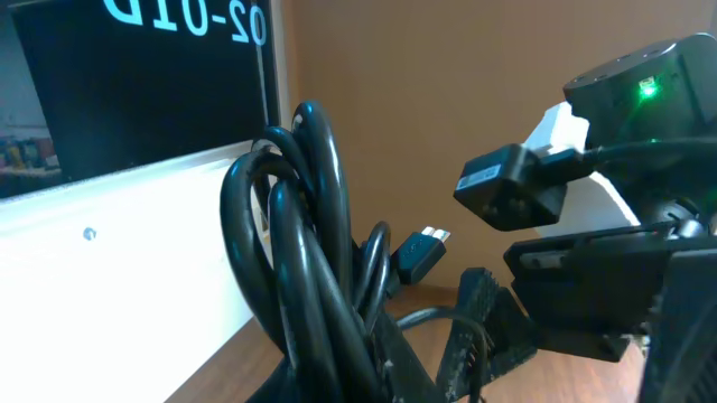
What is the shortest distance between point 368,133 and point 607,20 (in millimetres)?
538

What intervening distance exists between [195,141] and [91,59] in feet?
0.744

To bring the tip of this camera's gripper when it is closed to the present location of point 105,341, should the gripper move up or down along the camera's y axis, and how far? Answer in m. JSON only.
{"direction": "down", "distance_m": 0.168}

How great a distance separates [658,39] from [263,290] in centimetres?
87.6

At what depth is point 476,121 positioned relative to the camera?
0.822 metres

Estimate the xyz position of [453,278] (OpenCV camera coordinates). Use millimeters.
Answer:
(246, 199, 952)

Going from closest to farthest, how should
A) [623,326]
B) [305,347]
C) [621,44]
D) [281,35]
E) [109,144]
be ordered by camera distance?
1. [305,347]
2. [623,326]
3. [109,144]
4. [621,44]
5. [281,35]

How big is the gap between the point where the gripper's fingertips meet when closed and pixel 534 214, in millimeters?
133

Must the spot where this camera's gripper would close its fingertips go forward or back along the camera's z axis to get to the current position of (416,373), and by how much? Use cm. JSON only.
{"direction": "back", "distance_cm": 3.2}

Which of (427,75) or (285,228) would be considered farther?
(427,75)

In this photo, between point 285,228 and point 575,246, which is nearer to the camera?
point 285,228

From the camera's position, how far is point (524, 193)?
17.7 cm

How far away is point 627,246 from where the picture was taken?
16.7 cm

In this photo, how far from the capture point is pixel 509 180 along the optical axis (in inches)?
6.89

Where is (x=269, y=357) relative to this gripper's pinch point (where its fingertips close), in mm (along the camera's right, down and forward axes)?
(-178, 277, 628)

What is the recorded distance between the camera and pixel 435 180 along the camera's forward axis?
897 millimetres

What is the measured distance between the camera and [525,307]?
23.2 centimetres

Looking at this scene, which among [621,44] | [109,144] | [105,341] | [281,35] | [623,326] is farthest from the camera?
[281,35]

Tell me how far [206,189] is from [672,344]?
700 mm

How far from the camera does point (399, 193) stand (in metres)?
0.941

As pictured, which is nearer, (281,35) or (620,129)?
(620,129)

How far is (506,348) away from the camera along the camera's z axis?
22.6cm

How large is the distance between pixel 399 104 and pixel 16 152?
0.695m

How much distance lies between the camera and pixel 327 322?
0.236 feet

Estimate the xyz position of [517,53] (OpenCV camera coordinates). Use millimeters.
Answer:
(328, -311, 752)

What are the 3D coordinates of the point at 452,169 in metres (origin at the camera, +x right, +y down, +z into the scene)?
(0.223, -0.078, 0.874)

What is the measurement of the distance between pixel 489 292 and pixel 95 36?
24.85 inches
